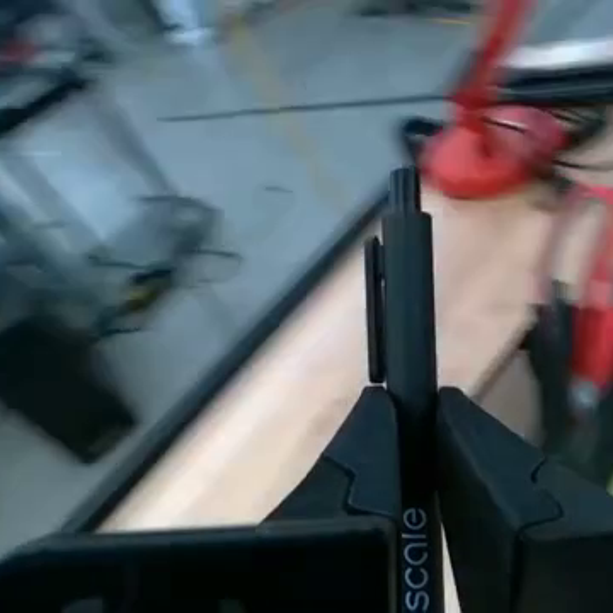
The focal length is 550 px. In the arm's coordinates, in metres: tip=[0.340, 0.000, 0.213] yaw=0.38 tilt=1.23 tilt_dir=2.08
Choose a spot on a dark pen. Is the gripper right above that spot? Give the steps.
Dark pen: at (404, 273)
Spot straight below the gripper: (416, 408)
Offset right in the image ≈ 0.005 m, ignoring height (the point only appears left of the landing spot because of the viewpoint)
Offset up in the image ≈ 0.013 m
Image right, in the arm's axes = (cos(yaw), sin(yaw)) = (cos(0.38), sin(0.38)) = (0.929, 0.371)
Image up, in the arm's axes = (-sin(yaw), cos(yaw)) = (-0.371, 0.929)
Move = offset right * image right + offset up * image up = 0.005 * (0.929, 0.371) + 0.013 * (-0.371, 0.929) = (0.000, 0.014) m
Goal = tip + move = (0.340, 0.000) + (0.000, 0.014) = (0.340, 0.014) m
Distance to move = sqrt(0.000^2 + 0.014^2) = 0.014 m
Lined up (within 0.02 m)? 0.014 < 0.02, so yes
